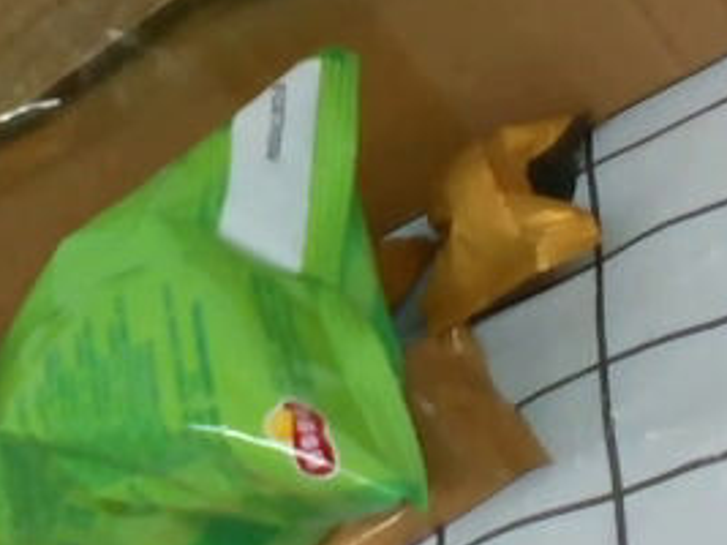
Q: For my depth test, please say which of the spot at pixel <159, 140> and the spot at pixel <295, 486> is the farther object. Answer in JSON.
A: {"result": "spot at pixel <159, 140>"}
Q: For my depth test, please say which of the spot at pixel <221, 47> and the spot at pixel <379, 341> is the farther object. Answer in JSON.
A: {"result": "spot at pixel <221, 47>"}
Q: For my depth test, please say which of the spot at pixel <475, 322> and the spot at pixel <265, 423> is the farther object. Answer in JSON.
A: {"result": "spot at pixel <475, 322>"}
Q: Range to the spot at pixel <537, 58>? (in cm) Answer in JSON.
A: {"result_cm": 46.8}
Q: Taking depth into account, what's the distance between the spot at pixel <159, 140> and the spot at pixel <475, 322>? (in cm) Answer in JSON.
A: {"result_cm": 10.4}
